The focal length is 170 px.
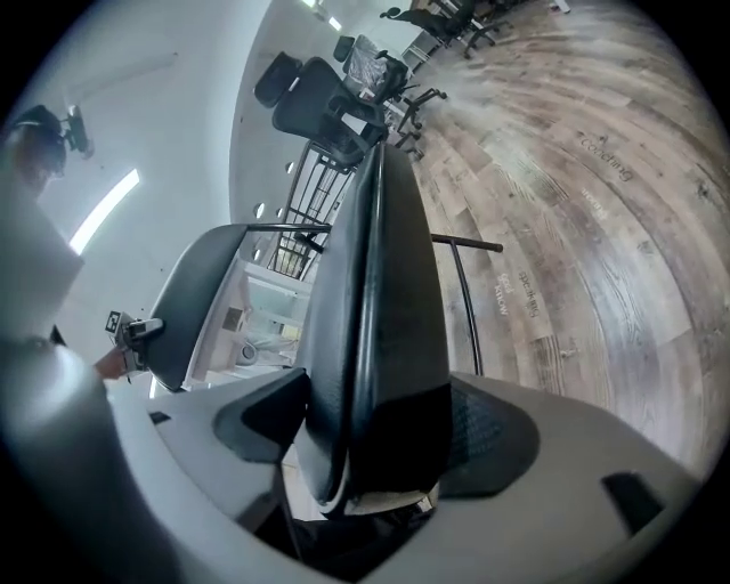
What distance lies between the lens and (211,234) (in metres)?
0.38

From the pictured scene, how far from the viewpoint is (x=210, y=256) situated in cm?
35.8

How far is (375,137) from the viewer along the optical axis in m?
0.98

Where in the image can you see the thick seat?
[378,297]

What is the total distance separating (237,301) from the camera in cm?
73.9

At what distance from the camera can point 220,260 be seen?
361 mm

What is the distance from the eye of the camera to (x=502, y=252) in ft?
1.41

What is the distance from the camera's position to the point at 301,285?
86.7 cm
